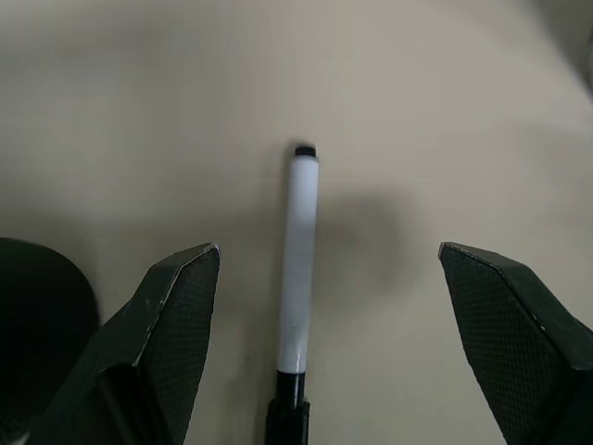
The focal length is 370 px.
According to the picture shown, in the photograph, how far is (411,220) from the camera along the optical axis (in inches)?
4.83

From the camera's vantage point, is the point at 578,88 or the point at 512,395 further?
the point at 578,88

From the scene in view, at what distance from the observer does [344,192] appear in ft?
0.41

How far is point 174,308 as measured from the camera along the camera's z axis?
0.229 feet

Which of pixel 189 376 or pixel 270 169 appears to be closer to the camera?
pixel 189 376

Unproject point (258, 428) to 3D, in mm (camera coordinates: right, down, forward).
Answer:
(-11, 63, 111)

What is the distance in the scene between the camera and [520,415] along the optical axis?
0.218 ft

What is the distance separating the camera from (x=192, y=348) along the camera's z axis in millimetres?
77

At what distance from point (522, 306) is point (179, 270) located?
0.07 m

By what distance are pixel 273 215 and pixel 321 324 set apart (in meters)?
0.04

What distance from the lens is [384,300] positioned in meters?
0.12

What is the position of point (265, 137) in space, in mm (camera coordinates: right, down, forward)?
(-10, -31, 131)

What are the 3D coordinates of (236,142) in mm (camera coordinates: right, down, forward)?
(-21, -29, 131)

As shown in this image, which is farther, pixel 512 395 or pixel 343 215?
pixel 343 215

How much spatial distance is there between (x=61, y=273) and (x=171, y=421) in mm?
71

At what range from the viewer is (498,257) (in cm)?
8.2

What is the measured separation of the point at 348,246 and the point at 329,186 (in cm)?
2.2

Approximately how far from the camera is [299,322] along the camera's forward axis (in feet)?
0.38

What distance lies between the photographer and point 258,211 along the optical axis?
0.12m

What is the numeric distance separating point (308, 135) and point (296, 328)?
0.217 feet

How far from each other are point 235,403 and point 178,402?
49 millimetres
